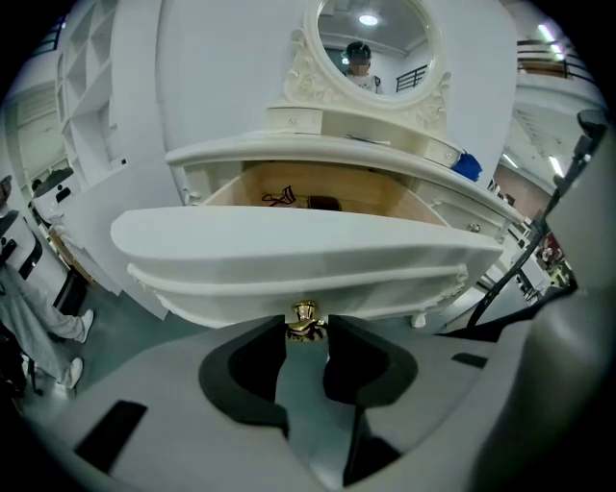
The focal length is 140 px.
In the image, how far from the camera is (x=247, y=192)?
0.831 ft

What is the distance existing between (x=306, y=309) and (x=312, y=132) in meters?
0.496

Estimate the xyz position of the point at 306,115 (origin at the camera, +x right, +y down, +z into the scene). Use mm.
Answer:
(-1, -392, 351)

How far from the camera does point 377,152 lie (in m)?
0.181

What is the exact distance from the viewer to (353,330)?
69mm

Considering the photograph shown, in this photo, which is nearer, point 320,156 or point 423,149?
point 320,156

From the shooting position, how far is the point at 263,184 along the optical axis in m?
0.295

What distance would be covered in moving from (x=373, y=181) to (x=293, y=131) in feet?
0.995

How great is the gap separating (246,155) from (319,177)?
0.147m

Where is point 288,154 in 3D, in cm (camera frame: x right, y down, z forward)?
(-2.6, -12.9, 18.3)

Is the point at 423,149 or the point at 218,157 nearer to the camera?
the point at 218,157

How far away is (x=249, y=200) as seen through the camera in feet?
0.868

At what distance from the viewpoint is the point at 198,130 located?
1.530 ft

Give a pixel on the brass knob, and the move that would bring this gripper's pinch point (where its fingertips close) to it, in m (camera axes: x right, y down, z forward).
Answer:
[306,312], offset (-0.008, -0.007, -0.014)

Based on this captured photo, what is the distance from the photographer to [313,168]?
0.870 feet

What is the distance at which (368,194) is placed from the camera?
301 millimetres

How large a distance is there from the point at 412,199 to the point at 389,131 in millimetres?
377

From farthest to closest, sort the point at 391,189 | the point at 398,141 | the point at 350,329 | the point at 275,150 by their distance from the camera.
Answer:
the point at 398,141 → the point at 391,189 → the point at 275,150 → the point at 350,329
